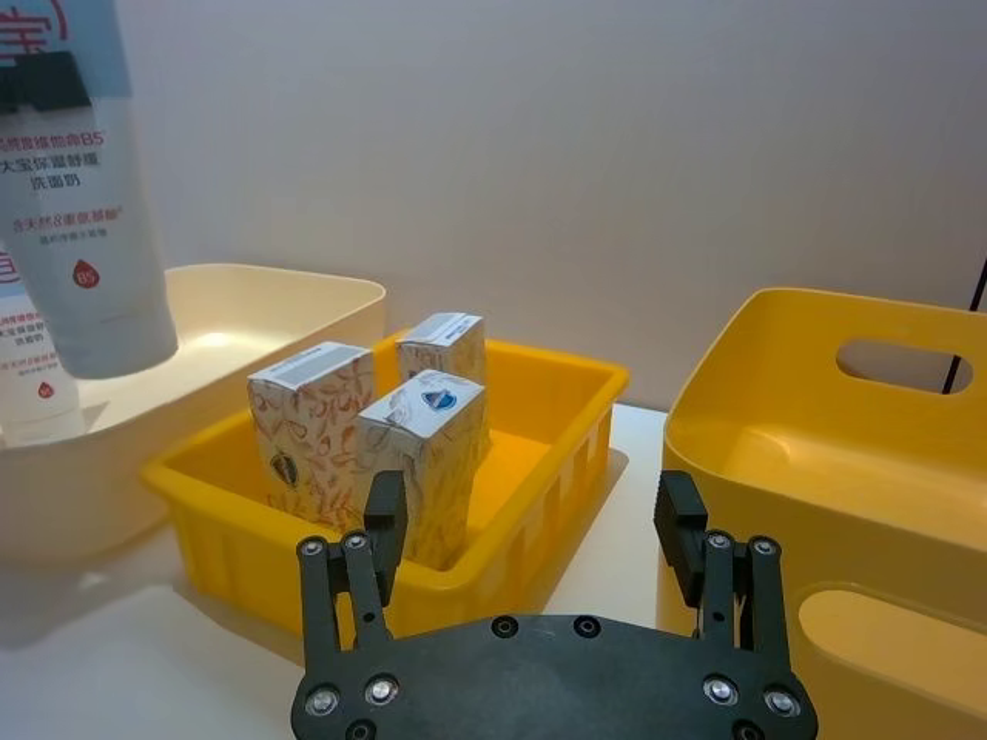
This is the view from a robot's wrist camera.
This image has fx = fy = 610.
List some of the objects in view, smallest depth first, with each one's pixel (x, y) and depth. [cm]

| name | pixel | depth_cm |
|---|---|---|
| small patterned box | [431, 427] | 26.1 |
| yellow plastic basket | [537, 489] | 27.7 |
| small patterned box | [306, 407] | 30.1 |
| cream plastic bin | [80, 497] | 30.5 |
| small patterned box | [449, 343] | 35.4 |
| yellow bin with handles | [873, 495] | 40.6 |

